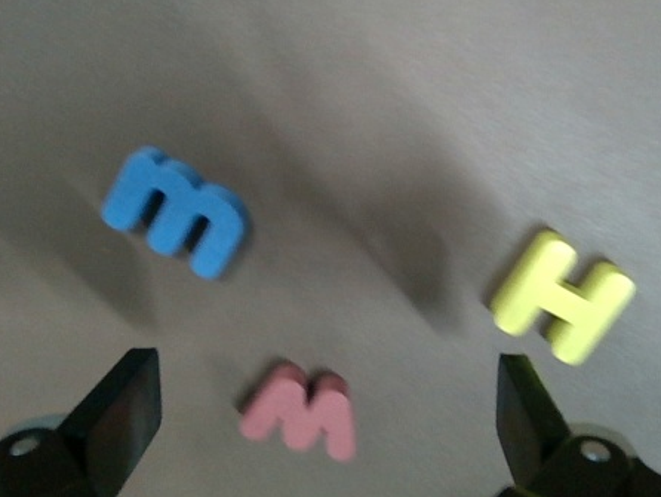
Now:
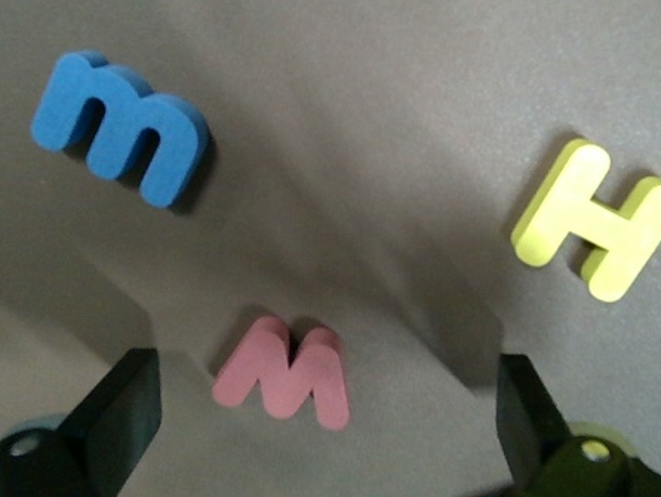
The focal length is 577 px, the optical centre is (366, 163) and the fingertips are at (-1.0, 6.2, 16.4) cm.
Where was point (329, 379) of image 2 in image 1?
[339, 419]
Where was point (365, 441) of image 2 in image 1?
[367, 471]
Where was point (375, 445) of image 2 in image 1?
[375, 474]
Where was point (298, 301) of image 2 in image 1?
[315, 355]
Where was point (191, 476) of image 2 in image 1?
[217, 496]
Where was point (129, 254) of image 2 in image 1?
[176, 312]
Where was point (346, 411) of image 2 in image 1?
[352, 446]
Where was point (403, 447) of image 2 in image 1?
[398, 476]
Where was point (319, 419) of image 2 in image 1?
[329, 452]
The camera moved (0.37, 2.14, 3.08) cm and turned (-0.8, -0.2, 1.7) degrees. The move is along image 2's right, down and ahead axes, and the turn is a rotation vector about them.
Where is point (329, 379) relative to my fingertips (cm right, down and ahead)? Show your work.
In image 1: (339, 419)
Lens distortion: small
With the camera's turn undone = (339, 419) rotated by (0.8, 0.2, -1.7) degrees = (349, 410)
Shift in y = 410 - 379 = 31 px
Pixels from centre = 410 - 163 = 247 px
Depth = (focal length × move down - pixels from centre × move ahead) / shift = (577 × 2.14 - 247 × 3.08) / 31 = (1234.78 - 760.76) / 31 = 474.02 / 31 = 15.3 cm
Right of the camera = (x - centre x) × depth / focal length = (329 - 366) × 15.3 / 577 = -1.0 cm
Down from the camera = (y - centre y) × depth / focal length = (379 - 163) × 15.3 / 577 = 5.7 cm
From the fingertips = (right, down, depth) - fingertips = (-1.0, 5.7, 15.3) - (-1.0, 6.2, 16.4) = (0.0, -0.5, -1.1) cm
Between the fingers? yes
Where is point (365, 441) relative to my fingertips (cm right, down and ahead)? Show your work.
In image 1: (367, 471)
Lens distortion: small
With the camera's turn undone = (367, 471) rotated by (0.8, 0.2, -1.7) degrees = (378, 461)
Shift in y = 461 - 441 = 20 px
Pixels from centre = 461 - 163 = 298 px
Depth = (focal length × move down - pixels from centre × move ahead) / shift = (577 × 2.14 - 298 × 3.08) / 20 = (1234.78 - 917.84) / 20 = 316.94 / 20 = 15.8 cm
Right of the camera = (x - centre x) × depth / focal length = (365 - 366) × 15.8 / 577 = 0.0 cm
Down from the camera = (y - centre y) × depth / focal length = (441 - 163) × 15.8 / 577 = 7.6 cm
From the fingertips = (right, down, depth) - fingertips = (0.0, 7.6, 15.8) - (-1.0, 6.2, 16.4) = (1.0, 1.4, -0.6) cm
Between the fingers? maybe
